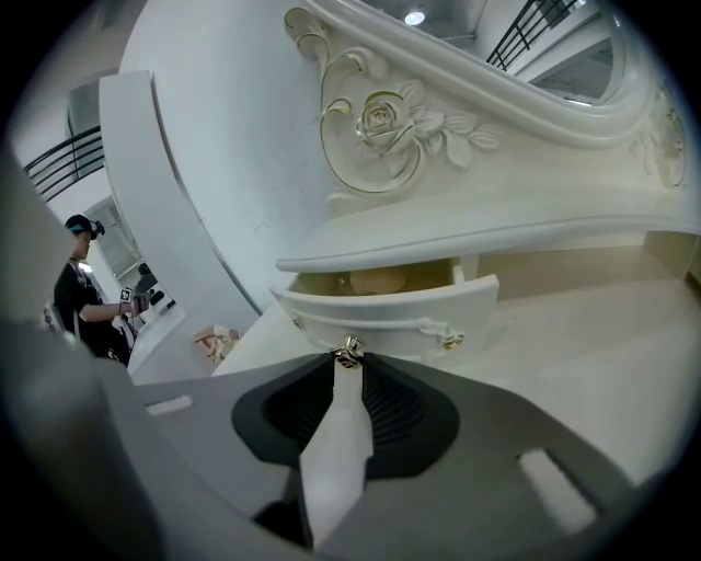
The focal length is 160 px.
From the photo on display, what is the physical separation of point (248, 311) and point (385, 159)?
32.84 inches

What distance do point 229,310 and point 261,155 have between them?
25.94 inches

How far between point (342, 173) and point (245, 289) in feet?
2.374

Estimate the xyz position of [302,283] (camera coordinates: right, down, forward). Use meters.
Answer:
(-0.049, 0.005, 0.164)

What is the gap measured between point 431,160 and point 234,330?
600mm

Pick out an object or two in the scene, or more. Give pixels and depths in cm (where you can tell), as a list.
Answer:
- small drawer (387,305): 10.6 cm
- little metal drawer knob (348,348)

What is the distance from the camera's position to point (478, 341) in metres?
0.110

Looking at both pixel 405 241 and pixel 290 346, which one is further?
pixel 290 346

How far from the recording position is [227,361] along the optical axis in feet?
0.654

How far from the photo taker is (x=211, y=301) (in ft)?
1.906

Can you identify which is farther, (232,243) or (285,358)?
(232,243)

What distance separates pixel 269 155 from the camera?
275 millimetres

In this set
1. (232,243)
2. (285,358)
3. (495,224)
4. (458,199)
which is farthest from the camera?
(232,243)

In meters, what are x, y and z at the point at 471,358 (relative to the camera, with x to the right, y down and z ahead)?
(0.099, 0.066, 0.110)

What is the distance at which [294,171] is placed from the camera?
0.923 ft

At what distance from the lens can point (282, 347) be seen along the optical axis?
0.195 metres

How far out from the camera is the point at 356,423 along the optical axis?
10.4 cm

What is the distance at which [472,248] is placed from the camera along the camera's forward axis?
8.4 cm
